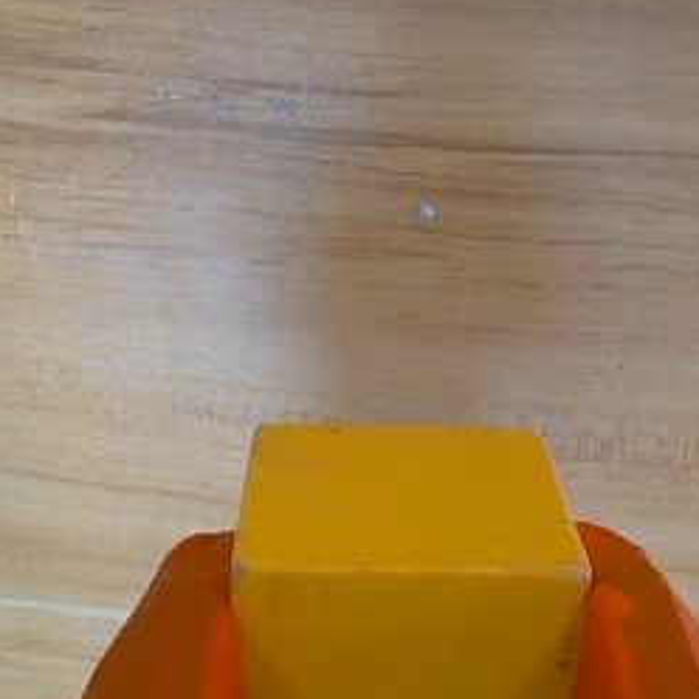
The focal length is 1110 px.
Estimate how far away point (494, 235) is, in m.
0.187
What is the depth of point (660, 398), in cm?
19.9
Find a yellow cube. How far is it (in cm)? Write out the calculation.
Pixel: (412, 573)
Edges: (240, 632), (579, 632)
Size in pixels = 579 - 240 = 339 px
Physical size ≈ 3.8 cm
Depth = focal length * physical size / size in pixels = 1110 * 3.8 / 339 = 12.4 cm
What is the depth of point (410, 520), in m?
0.129
